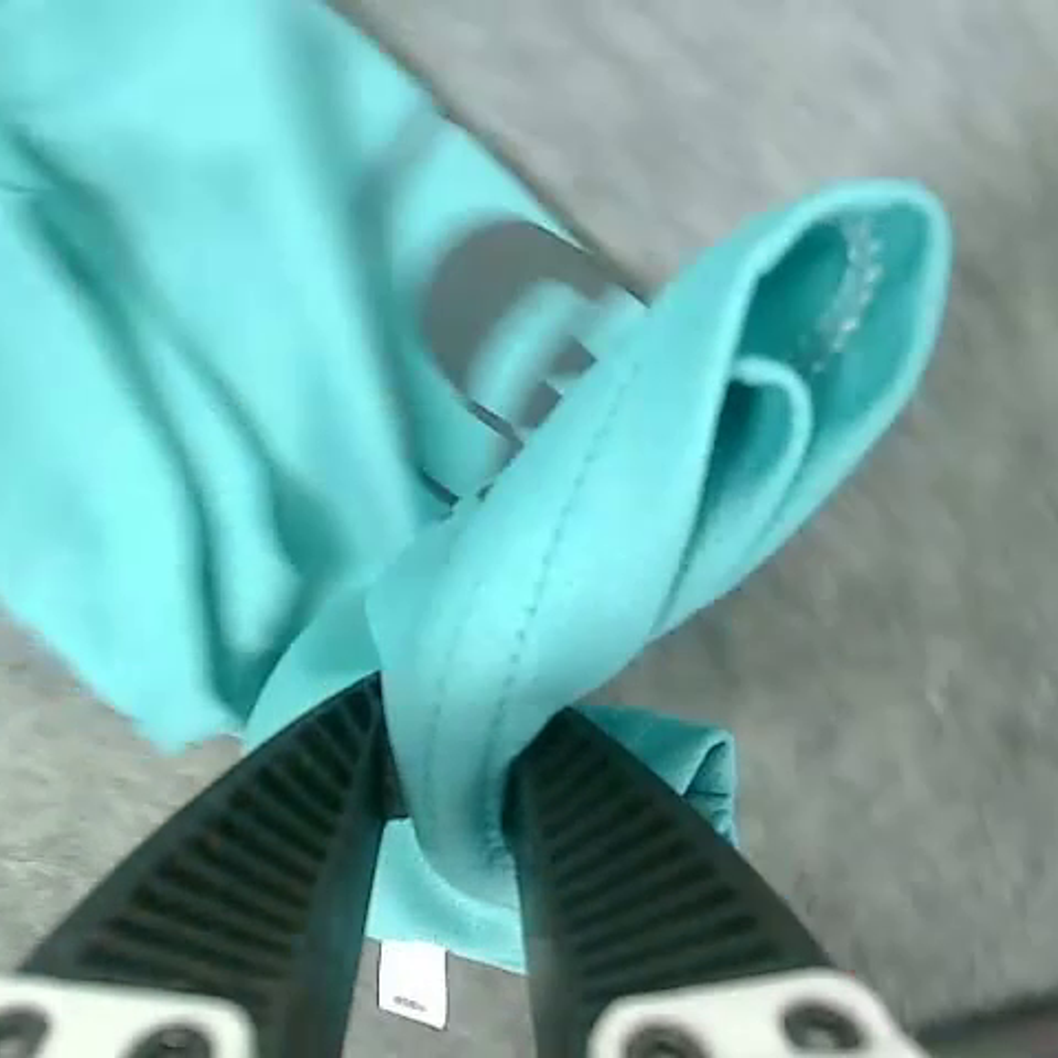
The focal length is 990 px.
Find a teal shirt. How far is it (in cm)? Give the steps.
Pixel: (190, 329)
Opposite edges: (193, 739), (398, 68)
Size in pixels = √((398 − 193)² + (739 − 68)²) = 702 px
Real size ≈ 15.6 cm
Depth = focal length × real size ÷ size in pixels = 990 × 15.6 ÷ 702 = 22.0 cm
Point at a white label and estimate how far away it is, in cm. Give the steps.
Pixel: (411, 964)
Opposite edges: (380, 985), (446, 985)
Size in pixels = 446 − 380 = 66 px
Real size ≈ 1.8 cm
Depth = focal length × real size ÷ size in pixels = 990 × 1.8 ÷ 66 = 27.0 cm
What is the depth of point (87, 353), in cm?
21.3
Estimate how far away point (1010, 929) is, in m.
0.28
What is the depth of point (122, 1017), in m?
0.07
